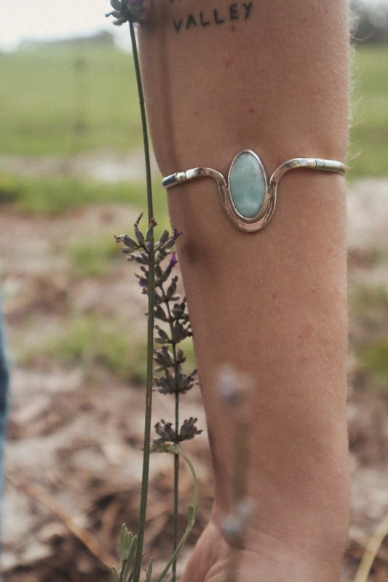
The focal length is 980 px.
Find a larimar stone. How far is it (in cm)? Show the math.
Pixel: (247, 184)
Edge pixels: (245, 151), (249, 217)
Size in the image = √((249 − 245)² + (217 − 151)²) = 66 px
Real size ≈ 2.6 cm
Depth = focal length × real size ÷ size in the image = 980 × 2.6 ÷ 66 = 38.6 cm
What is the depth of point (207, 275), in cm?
39.6
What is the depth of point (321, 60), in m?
0.39
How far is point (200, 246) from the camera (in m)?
0.40
